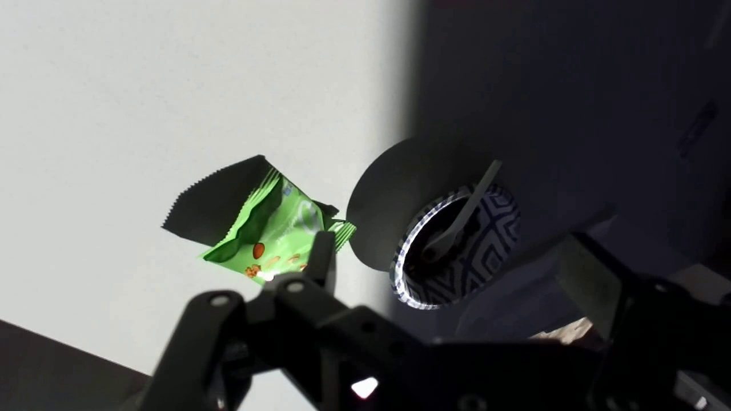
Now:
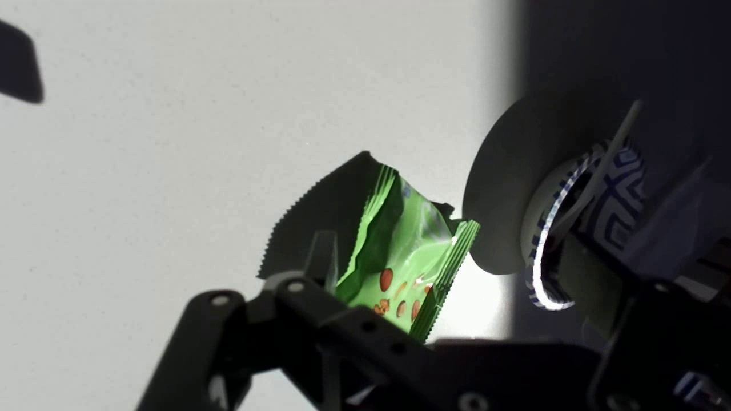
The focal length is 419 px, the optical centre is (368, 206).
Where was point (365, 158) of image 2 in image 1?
[259, 160]
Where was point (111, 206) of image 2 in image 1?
[58, 159]
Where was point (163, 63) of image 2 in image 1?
[106, 75]
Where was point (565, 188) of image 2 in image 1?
[428, 215]
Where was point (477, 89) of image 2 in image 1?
[366, 125]
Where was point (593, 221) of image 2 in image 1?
[476, 246]
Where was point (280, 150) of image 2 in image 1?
[189, 143]
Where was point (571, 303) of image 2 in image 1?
[435, 306]
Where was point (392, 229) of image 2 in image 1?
[269, 215]
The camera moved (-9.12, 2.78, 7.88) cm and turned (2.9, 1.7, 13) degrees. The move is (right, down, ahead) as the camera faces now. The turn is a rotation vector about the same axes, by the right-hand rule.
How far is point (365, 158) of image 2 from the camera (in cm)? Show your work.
Match in image 1: (259, 160)
Lens distortion: small
Corrected for the turn = (259, 160) rotated by (-2.9, -1.7, -13) degrees = (241, 208)
Parallax in x = 241 − 365 = -124 px
Pixels from centre = 241 − 368 = -127 px
Depth = (focal length × move right − pixels from centre × move ahead) / parallax = (419 × (-9.12) − (-127) × 7.88) / (-124) = (-3821.28 − (-1000.76)) / (-124) = -2820.52 / (-124) = 22.7 cm
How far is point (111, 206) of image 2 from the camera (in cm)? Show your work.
Match in image 1: (58, 159)
Lens distortion: small
Corrected for the turn = (58, 159) rotated by (-2.9, -1.7, -13) degrees = (38, 253)
Parallax in x = 38 − 111 = -73 px
Pixels from centre = 38 − 368 = -330 px
Depth = (focal length × move right − pixels from centre × move ahead) / parallax = (419 × (-9.12) − (-330) × 7.88) / (-73) = (-3821.28 − (-2600.4)) / (-73) = -1220.88 / (-73) = 16.7 cm
